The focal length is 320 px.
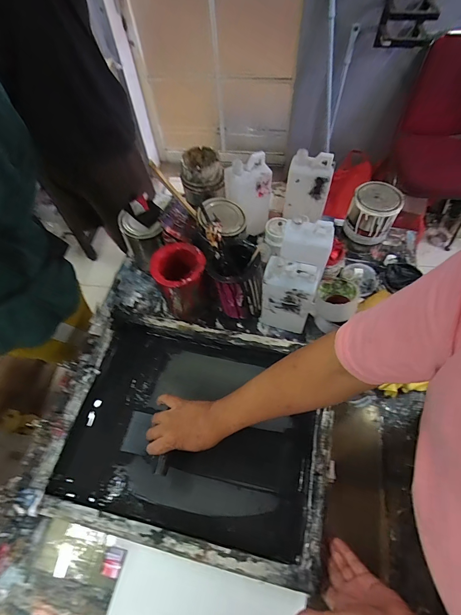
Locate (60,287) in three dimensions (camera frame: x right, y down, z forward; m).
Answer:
(-0.418, -0.049, 0.795)

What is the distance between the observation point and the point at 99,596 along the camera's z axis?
0.522 metres

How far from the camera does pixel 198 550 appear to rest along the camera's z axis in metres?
0.509

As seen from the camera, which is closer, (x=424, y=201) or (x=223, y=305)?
(x=223, y=305)

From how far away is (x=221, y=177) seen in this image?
29.37 inches

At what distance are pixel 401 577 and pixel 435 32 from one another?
7.148 ft

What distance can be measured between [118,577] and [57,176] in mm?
1120

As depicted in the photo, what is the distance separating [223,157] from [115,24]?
907 mm

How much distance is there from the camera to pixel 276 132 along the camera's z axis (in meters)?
2.310

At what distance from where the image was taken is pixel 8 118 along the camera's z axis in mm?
465

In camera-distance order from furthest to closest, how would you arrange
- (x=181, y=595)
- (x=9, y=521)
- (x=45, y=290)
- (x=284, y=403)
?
(x=45, y=290)
(x=9, y=521)
(x=181, y=595)
(x=284, y=403)

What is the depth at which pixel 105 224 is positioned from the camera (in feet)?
4.228

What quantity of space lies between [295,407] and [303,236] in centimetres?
31.6

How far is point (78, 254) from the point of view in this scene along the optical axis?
6.147 ft

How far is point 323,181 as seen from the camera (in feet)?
2.329

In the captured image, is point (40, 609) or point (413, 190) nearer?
point (40, 609)

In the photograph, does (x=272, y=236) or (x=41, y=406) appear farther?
(x=41, y=406)

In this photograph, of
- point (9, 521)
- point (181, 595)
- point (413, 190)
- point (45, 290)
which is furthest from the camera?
point (413, 190)

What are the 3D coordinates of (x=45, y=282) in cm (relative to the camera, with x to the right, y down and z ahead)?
(-41.2, -5.6, 71.8)

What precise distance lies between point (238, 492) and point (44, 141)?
1116mm

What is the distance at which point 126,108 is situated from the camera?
3.416 ft

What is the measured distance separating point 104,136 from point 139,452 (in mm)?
921

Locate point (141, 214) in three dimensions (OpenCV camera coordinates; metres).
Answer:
(-0.204, -0.212, 0.739)
